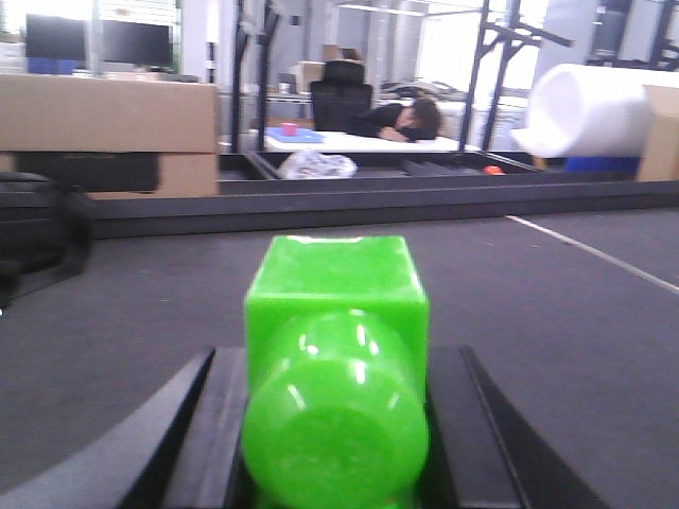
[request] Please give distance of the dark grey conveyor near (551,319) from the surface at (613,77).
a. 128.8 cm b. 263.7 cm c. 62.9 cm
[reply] a
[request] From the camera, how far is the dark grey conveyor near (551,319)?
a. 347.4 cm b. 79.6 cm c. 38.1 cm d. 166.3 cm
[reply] b
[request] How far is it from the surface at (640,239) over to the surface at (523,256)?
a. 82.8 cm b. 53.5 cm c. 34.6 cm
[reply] c
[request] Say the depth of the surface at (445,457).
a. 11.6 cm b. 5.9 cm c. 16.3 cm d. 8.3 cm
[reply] d
